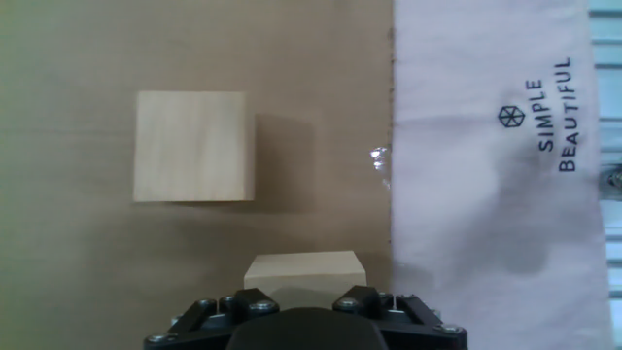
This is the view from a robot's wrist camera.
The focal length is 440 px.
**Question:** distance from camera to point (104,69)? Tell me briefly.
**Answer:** The camera is separated from point (104,69) by 30.3 cm.

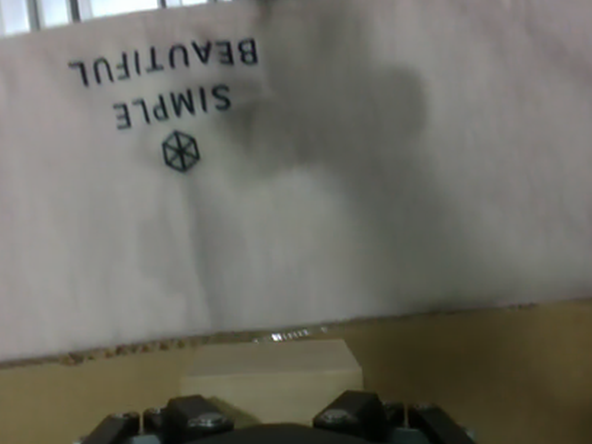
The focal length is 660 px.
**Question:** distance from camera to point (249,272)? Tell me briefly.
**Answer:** The camera is separated from point (249,272) by 29.0 cm.

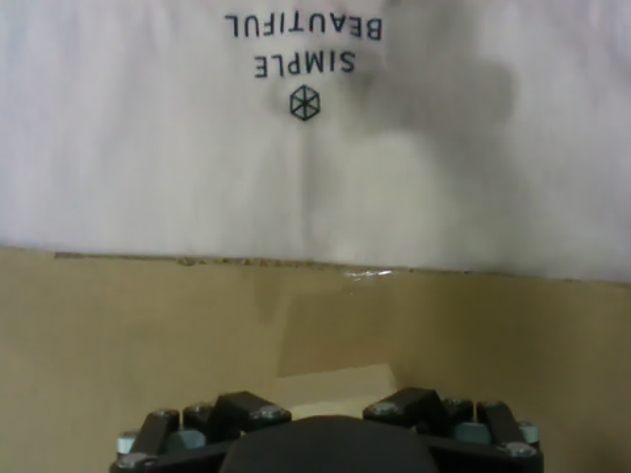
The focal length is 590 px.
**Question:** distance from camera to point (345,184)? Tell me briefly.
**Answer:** The camera is separated from point (345,184) by 31.1 cm.

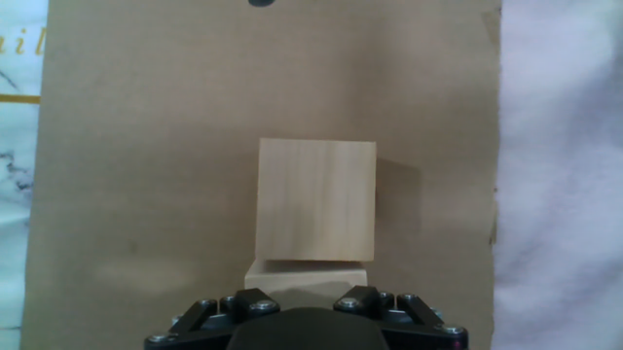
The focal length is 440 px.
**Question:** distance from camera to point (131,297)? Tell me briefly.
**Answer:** The camera is separated from point (131,297) by 27.1 cm.

